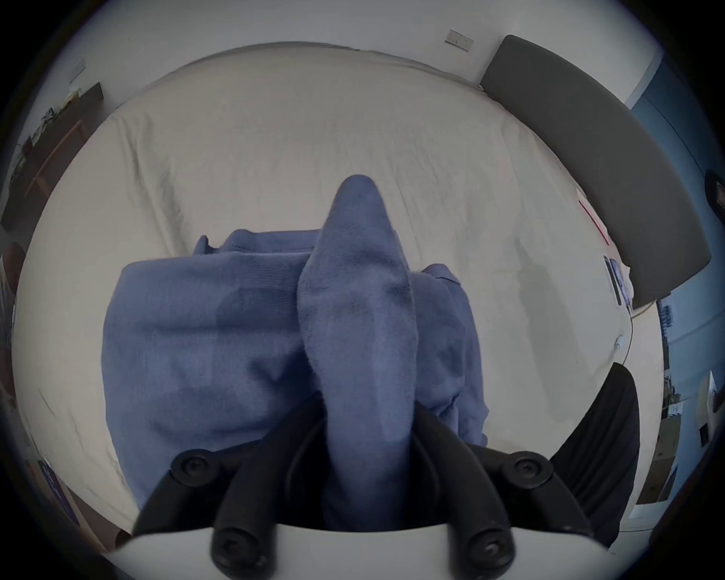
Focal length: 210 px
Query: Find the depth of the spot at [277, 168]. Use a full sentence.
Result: From the viewpoint of this photo, the spot at [277, 168] is 174 millimeters away.
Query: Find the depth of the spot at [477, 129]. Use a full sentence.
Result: From the viewpoint of this photo, the spot at [477, 129] is 335 millimeters away.
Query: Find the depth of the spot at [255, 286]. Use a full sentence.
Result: From the viewpoint of this photo, the spot at [255, 286] is 88 millimeters away.
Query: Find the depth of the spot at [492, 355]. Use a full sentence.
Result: From the viewpoint of this photo, the spot at [492, 355] is 152 millimeters away.
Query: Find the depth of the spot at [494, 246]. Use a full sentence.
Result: From the viewpoint of this photo, the spot at [494, 246] is 195 millimeters away.
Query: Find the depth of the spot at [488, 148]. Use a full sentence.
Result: From the viewpoint of this photo, the spot at [488, 148] is 303 millimeters away.
